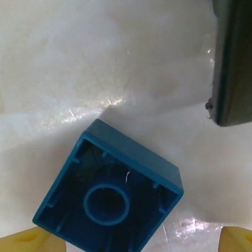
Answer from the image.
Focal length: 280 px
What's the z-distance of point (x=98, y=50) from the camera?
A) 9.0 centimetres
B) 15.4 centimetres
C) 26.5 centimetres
A)
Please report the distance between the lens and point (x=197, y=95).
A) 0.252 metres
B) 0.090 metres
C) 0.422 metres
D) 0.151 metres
B)
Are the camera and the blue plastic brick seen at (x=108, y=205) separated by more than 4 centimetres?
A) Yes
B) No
A)
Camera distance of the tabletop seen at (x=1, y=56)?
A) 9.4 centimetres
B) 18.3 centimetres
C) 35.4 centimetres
A)
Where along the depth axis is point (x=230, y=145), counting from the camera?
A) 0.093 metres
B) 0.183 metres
A)
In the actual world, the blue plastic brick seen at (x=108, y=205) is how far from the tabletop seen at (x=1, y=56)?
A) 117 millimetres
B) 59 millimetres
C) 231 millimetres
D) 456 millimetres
B)
